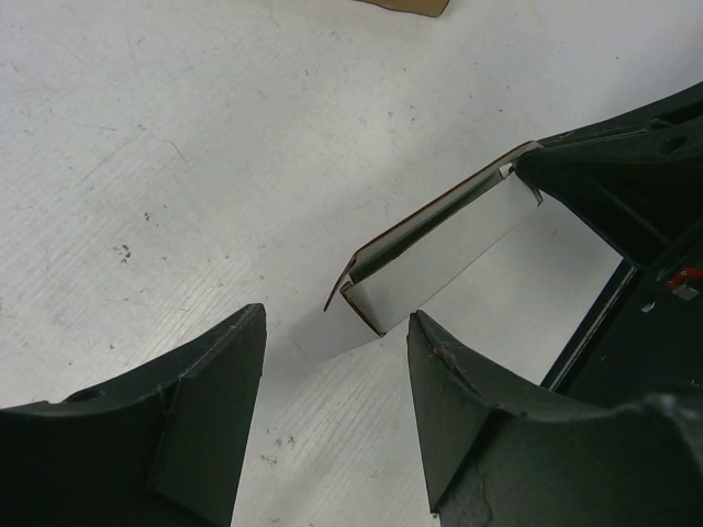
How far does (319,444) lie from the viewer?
26.7cm

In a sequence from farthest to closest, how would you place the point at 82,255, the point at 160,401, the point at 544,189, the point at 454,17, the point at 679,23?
the point at 679,23, the point at 454,17, the point at 82,255, the point at 544,189, the point at 160,401

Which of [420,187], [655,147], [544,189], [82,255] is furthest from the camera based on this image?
[420,187]

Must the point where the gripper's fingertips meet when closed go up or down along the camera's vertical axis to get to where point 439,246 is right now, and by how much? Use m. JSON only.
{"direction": "up", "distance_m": 0.027}

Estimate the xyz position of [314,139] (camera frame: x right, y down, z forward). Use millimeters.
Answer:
(-23, -87, 292)

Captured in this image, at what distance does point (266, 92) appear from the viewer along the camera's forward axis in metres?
0.29

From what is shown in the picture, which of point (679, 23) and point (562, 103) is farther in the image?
point (679, 23)

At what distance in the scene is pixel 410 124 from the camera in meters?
0.31

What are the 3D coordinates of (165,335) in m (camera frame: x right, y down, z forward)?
(-0.110, 0.040, 0.257)

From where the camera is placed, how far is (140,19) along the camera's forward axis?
28.0 centimetres

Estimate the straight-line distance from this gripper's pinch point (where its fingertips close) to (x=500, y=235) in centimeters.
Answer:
10.7

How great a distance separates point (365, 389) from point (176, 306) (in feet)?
0.42

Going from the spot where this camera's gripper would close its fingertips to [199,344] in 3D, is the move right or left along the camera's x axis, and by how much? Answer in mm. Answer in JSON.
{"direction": "left", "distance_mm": 32}

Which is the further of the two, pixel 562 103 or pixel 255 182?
pixel 562 103

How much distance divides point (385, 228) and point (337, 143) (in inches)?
2.64

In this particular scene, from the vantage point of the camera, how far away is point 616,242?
192mm

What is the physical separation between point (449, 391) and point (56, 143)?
0.28 metres

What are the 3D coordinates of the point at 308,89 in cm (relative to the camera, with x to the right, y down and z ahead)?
(-2.8, -12.3, 29.6)

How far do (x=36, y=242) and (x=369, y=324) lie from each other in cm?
20.8

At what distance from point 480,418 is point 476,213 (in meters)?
0.16

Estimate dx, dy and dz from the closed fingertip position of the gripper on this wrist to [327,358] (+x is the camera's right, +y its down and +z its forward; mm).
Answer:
(-9, 40, 125)

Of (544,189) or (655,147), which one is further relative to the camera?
(544,189)

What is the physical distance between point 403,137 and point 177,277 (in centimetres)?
17.9

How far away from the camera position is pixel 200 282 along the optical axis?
10.44 inches

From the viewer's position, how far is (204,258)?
26.7 cm

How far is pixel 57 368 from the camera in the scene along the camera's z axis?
0.796 ft

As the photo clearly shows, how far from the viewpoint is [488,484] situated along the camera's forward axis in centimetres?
6.4
